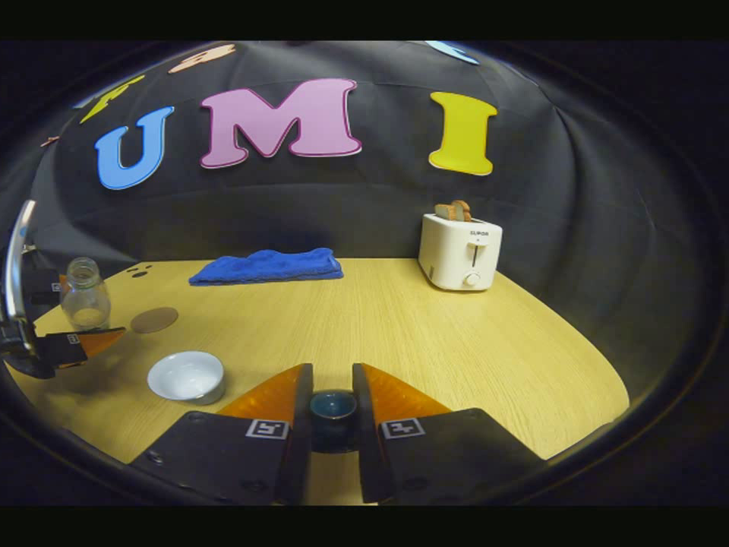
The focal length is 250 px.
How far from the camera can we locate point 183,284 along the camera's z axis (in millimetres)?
450

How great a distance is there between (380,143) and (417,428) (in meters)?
0.573

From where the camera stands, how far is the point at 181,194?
469 mm

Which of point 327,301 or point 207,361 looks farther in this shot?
point 327,301

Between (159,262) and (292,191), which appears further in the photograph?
(159,262)

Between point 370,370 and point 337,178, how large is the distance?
503 mm

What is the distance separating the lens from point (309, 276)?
0.513m

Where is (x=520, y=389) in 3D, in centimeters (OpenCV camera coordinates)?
(19.4, 15.2, 21.6)

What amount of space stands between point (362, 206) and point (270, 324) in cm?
38.0

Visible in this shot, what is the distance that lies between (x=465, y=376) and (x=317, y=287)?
1.100ft

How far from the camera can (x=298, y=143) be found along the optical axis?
0.459m

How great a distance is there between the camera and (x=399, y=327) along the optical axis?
0.354 m

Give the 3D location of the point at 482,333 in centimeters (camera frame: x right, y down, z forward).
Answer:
(18.5, 10.1, 33.4)

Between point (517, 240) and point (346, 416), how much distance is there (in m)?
0.748

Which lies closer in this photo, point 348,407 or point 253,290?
point 348,407

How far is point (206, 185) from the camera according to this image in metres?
0.472

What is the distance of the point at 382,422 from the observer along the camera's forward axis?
0.077m

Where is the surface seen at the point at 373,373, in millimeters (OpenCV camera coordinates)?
(6, 64, 127)

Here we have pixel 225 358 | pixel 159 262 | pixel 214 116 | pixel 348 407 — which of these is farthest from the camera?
pixel 159 262

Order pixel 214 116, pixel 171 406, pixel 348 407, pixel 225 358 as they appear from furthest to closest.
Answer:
pixel 214 116, pixel 225 358, pixel 171 406, pixel 348 407

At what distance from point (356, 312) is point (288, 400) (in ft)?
0.997

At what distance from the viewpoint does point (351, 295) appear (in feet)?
1.478

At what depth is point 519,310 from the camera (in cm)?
39.7
